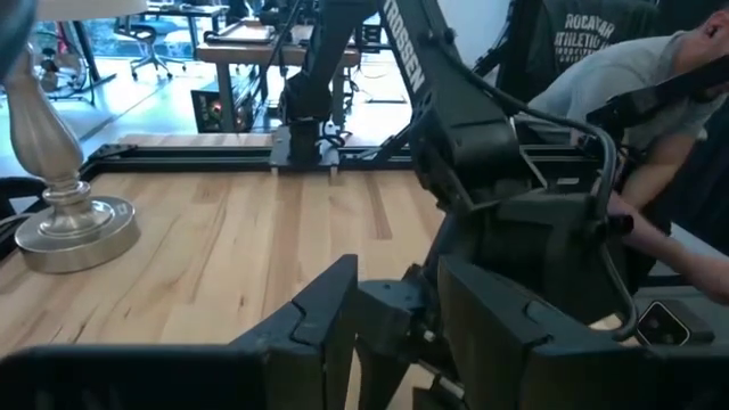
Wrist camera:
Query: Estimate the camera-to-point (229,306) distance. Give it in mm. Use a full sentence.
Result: Point (229,306) lies at roughly 401 mm from the camera.
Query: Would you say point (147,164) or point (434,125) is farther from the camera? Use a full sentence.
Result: As for point (147,164) and point (434,125), the farther away is point (147,164).
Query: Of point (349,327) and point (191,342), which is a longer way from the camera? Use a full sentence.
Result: Between point (349,327) and point (191,342), the greater distance from the camera belongs to point (191,342).
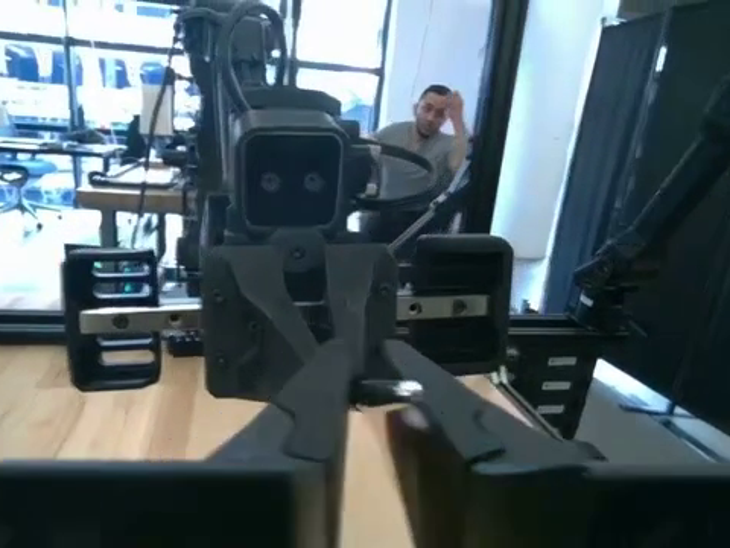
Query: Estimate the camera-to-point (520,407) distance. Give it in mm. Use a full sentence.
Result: Point (520,407) lies at roughly 580 mm from the camera.
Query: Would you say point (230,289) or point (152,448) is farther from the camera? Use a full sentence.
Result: As for point (230,289) and point (152,448), the farther away is point (152,448).
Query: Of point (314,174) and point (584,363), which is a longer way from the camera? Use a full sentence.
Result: Between point (314,174) and point (584,363), the greater distance from the camera belongs to point (584,363).
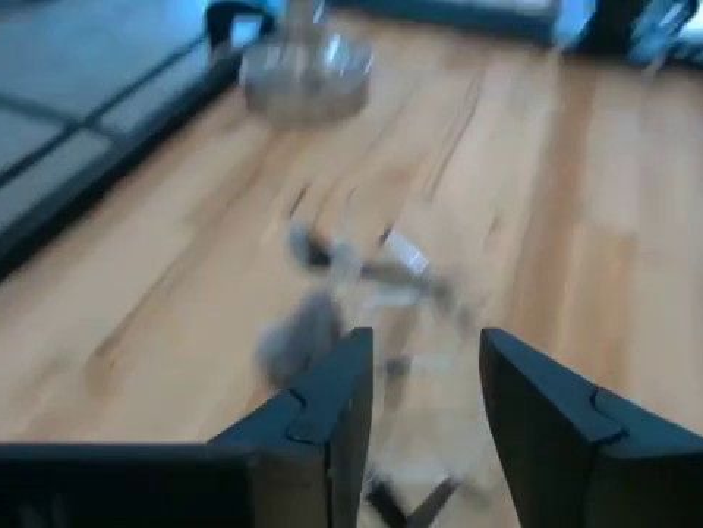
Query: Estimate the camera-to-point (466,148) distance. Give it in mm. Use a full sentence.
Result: Point (466,148) lies at roughly 421 mm from the camera.
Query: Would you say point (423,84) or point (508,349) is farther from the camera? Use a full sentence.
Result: As for point (423,84) and point (508,349), the farther away is point (423,84).
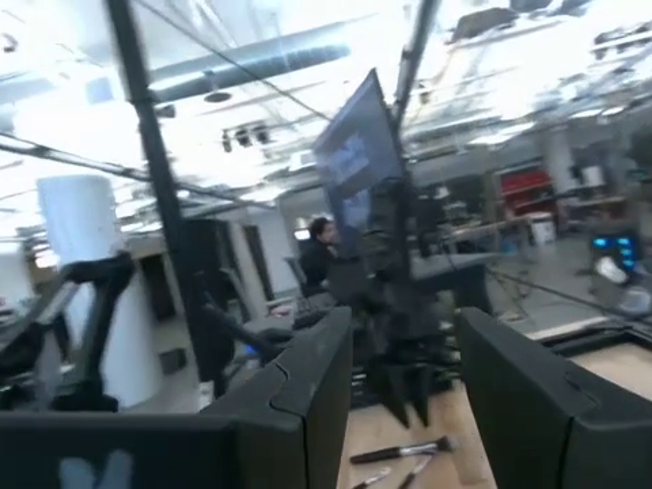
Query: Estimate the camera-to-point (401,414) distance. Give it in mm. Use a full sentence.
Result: Point (401,414) lies at roughly 556 mm from the camera.
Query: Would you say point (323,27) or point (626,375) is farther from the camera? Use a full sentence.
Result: As for point (323,27) and point (626,375), the farther away is point (323,27).
